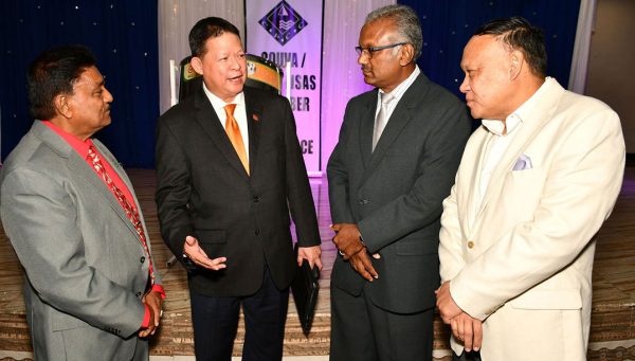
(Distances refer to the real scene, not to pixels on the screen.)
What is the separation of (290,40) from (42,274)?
20.6 ft

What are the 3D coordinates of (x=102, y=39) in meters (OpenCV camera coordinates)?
(-3.43, -2.24, 7.42)

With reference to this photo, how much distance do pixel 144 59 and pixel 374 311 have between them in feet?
22.3

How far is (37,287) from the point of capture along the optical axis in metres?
1.35

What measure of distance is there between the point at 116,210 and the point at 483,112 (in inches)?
46.8

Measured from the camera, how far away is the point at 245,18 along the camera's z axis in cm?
707

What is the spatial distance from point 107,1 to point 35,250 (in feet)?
23.5

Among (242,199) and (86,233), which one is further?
(242,199)

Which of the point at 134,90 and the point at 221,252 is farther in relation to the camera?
the point at 134,90

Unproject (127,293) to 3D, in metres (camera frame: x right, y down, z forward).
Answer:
(-0.60, 0.36, 1.47)

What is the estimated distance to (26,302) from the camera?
1532mm

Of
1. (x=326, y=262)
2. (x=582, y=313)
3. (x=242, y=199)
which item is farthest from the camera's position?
(x=326, y=262)

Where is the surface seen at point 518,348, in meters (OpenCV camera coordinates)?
(0.57, 0.48, 1.32)

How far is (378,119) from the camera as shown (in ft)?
6.42

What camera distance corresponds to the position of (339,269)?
2.04 m

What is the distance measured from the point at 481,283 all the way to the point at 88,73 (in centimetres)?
135

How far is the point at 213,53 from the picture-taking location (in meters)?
1.81

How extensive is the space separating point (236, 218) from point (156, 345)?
1.22 meters

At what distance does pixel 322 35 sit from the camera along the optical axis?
7.20 meters

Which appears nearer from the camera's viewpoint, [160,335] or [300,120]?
[160,335]

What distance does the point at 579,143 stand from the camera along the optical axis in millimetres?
1194

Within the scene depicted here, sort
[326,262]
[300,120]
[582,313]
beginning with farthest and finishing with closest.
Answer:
[300,120] > [326,262] > [582,313]

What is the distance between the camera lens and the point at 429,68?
304 inches
